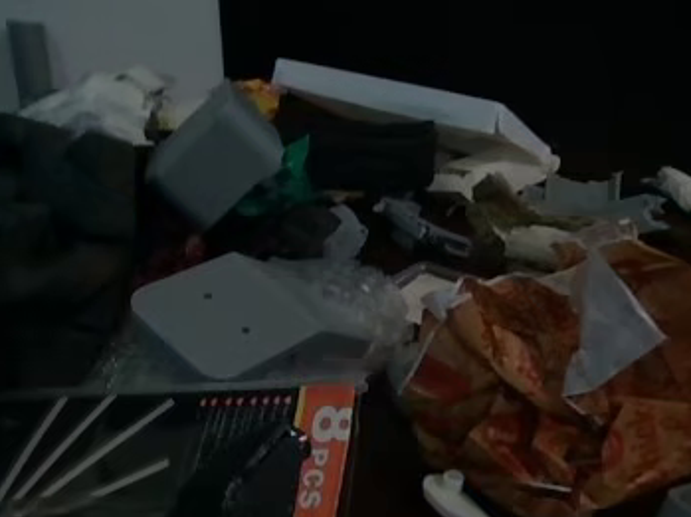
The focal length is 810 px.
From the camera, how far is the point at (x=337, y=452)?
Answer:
about 8.9 inches
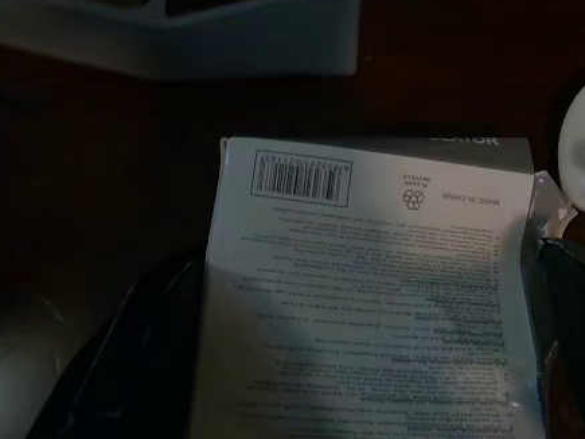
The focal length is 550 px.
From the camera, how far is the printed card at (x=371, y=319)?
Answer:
about 3.8 inches
